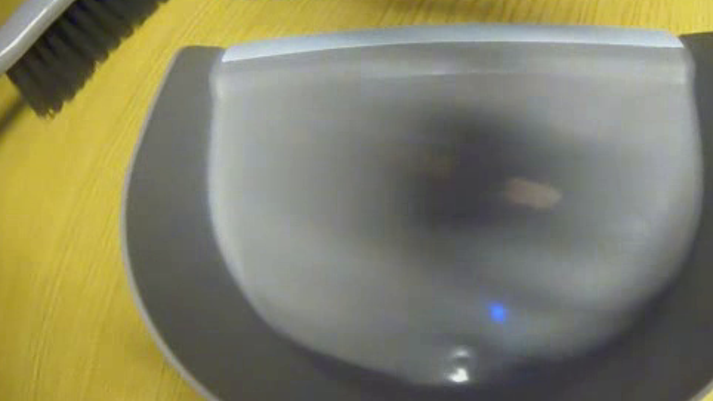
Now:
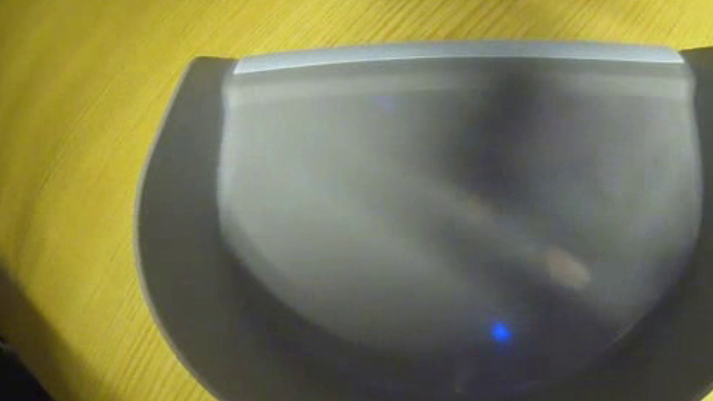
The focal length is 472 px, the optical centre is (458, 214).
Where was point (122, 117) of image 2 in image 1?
[98, 278]
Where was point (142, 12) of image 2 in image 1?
[79, 148]
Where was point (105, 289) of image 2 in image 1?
out of view
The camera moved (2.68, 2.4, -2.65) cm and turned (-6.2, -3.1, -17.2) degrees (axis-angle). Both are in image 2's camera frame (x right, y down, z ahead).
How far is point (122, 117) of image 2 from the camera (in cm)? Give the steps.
Match in image 1: (98, 278)
Lens distortion: too large to triangulate
Depth by eye ≈ 18.6 cm
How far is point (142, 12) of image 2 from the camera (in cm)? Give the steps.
Match in image 1: (79, 148)
Lens distortion: too large to triangulate
Depth by eye ≈ 19.7 cm
